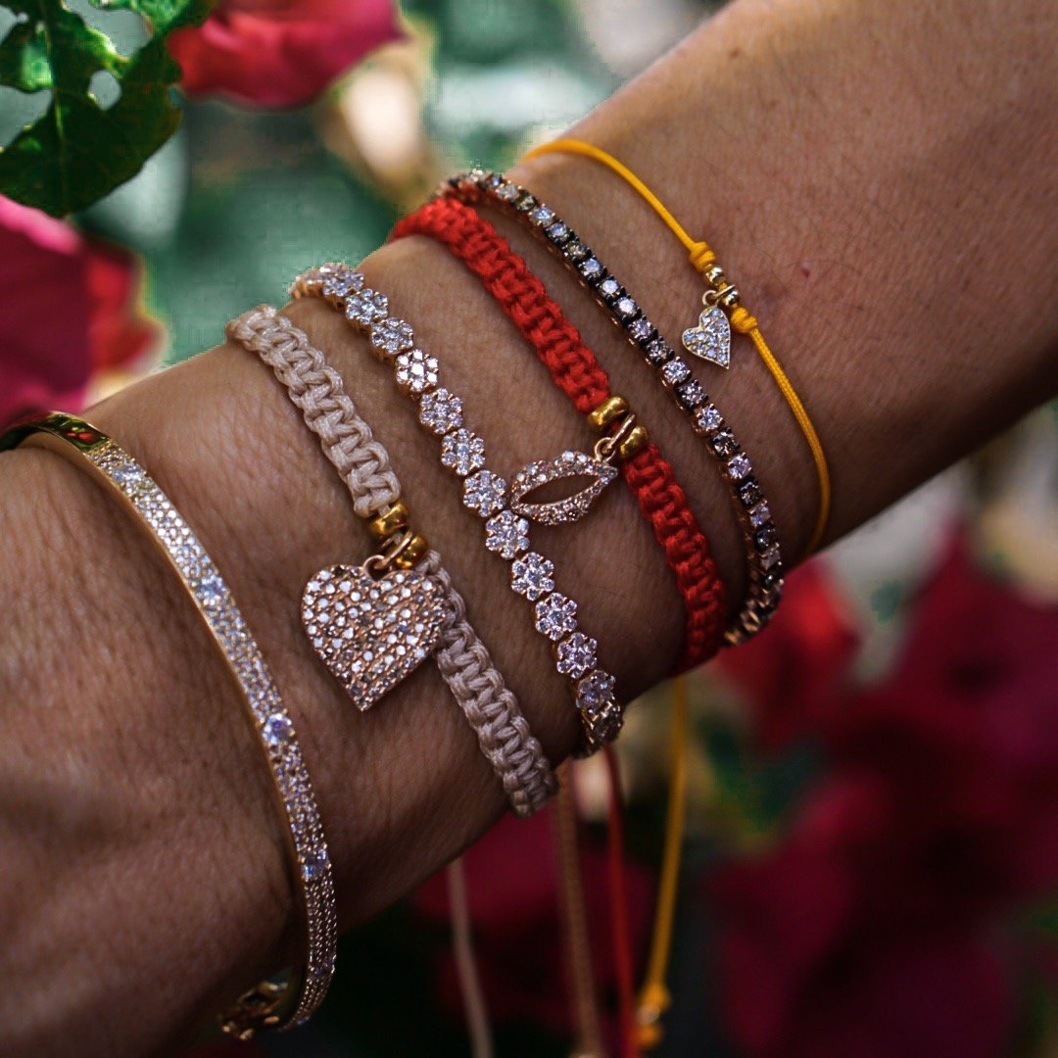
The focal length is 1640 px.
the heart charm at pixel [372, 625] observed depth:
15 cm.
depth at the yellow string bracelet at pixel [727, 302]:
17 cm.
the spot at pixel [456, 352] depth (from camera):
17 cm.
